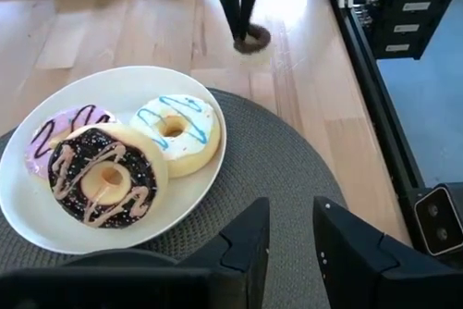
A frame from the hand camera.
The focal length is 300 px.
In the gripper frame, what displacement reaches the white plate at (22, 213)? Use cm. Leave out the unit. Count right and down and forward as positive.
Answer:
-20.5, 6.5, 11.2
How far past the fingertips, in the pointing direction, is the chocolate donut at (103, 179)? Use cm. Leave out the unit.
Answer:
10.6
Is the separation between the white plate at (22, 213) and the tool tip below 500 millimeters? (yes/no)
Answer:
yes
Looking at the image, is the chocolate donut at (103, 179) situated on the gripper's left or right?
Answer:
left
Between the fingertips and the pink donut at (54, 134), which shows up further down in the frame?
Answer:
the fingertips
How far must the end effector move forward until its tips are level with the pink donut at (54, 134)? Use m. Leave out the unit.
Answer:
0.157
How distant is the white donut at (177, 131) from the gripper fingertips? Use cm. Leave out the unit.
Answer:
20.0
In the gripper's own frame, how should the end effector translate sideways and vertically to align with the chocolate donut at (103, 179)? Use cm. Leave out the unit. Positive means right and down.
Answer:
-13.0, 3.3
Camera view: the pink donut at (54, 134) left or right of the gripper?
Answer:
left
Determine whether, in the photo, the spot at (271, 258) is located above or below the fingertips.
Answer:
below
